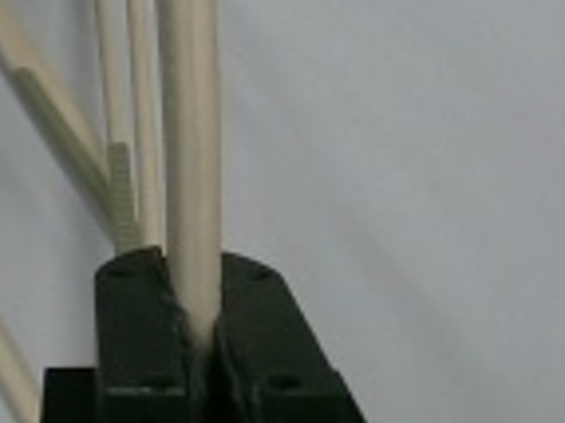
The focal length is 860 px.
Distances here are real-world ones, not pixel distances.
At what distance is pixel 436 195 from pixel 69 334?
13.3 centimetres

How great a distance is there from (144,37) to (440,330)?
0.138 m

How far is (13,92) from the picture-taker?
0.271 m

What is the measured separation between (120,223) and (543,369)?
0.127m

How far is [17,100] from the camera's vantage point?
269mm

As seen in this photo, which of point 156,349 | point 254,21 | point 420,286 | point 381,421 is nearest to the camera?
point 156,349

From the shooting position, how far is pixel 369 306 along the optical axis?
257 millimetres

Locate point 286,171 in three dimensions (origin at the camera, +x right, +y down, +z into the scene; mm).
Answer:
(0, -12, 282)

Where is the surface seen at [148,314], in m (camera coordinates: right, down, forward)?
(-0.015, 0.011, 0.091)

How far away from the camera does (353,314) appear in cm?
25.3

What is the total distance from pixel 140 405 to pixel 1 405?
0.463 ft

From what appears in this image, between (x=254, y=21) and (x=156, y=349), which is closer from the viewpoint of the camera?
(x=156, y=349)

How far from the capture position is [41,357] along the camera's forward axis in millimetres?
214

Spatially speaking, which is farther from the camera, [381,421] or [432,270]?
[432,270]

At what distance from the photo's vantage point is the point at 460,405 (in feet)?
0.799

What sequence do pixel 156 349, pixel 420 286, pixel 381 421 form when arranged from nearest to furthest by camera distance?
pixel 156 349 < pixel 381 421 < pixel 420 286

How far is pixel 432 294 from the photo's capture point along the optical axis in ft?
0.875

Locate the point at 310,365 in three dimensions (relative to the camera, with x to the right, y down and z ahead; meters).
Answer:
(0.002, 0.015, 0.083)

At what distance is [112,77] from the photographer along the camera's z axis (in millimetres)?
287

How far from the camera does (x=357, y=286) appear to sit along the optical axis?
260 mm

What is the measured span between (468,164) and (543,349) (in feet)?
0.237

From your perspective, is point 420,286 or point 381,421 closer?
point 381,421

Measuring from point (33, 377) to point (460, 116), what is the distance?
0.606 feet
